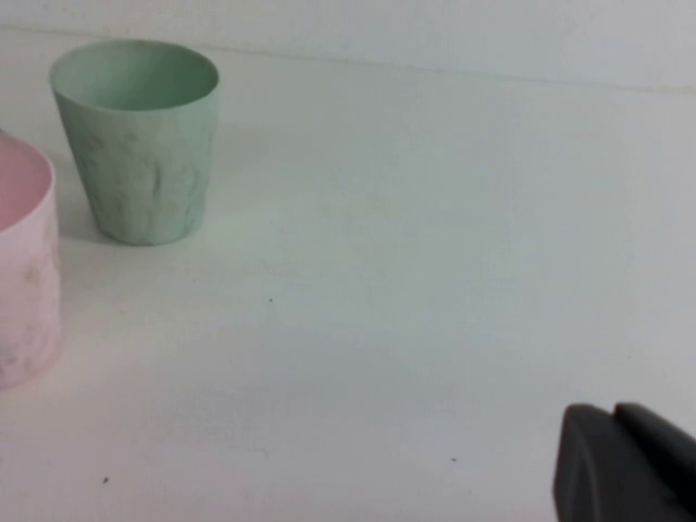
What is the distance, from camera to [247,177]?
1.375 feet

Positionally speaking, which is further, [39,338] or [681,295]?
[681,295]

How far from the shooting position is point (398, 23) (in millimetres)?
561

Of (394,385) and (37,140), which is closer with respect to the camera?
(394,385)

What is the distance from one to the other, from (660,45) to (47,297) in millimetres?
557

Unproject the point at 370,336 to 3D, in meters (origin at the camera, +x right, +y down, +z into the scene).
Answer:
(0.012, 0.031, 0.330)

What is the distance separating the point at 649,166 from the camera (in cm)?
50.4

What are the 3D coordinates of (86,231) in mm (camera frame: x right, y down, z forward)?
(-140, -24, 359)

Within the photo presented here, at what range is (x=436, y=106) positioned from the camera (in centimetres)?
53.3

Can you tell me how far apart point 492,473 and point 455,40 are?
412 mm

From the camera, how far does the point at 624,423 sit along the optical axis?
0.344ft

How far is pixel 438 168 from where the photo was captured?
46.1 cm

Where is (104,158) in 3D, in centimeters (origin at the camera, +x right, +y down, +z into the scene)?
(-11.2, -5.4, 30.7)

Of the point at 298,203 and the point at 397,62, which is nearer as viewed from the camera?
the point at 298,203

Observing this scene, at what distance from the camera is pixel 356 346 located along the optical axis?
324 mm

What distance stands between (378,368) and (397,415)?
2.8 cm

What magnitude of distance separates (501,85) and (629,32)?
4.70 inches

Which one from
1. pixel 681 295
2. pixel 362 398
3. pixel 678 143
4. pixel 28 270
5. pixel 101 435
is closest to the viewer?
pixel 28 270

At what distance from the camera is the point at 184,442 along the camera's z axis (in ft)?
0.89

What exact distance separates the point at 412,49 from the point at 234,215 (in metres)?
0.28

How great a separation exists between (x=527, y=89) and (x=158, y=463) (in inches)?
18.18

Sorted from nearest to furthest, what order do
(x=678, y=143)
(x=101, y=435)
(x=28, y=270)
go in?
(x=28, y=270)
(x=101, y=435)
(x=678, y=143)

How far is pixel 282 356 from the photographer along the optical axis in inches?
12.30
